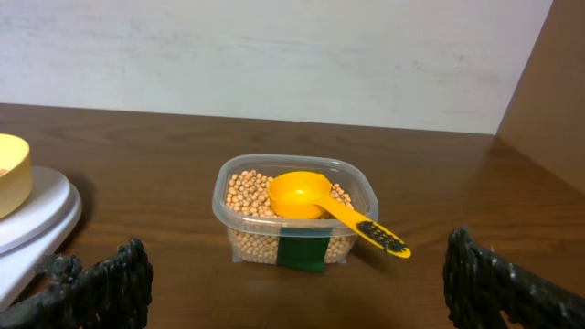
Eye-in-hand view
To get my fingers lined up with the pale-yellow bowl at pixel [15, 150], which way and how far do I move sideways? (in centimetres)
Just about 27.7 cm to the left.
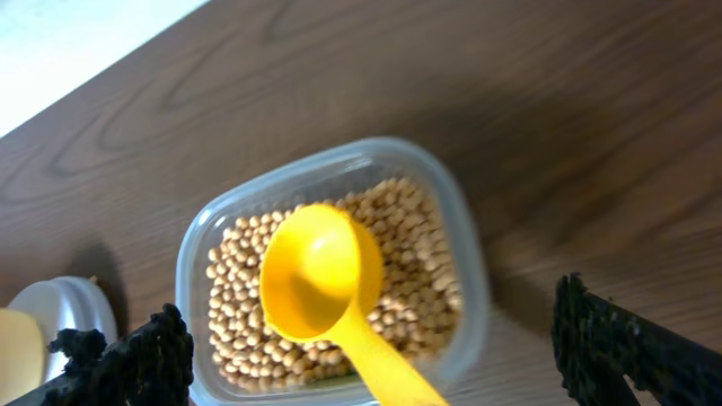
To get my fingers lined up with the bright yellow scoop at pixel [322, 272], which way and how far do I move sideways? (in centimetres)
Just about 1.9 cm to the left.
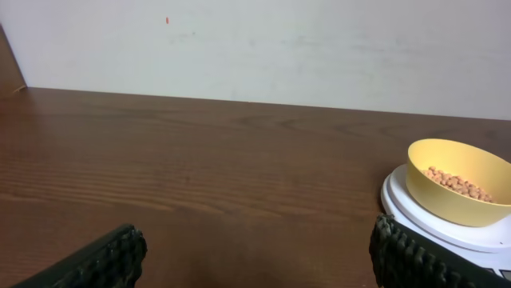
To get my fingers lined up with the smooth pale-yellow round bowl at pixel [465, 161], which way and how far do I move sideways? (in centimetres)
Just about 26.6 cm to the right.
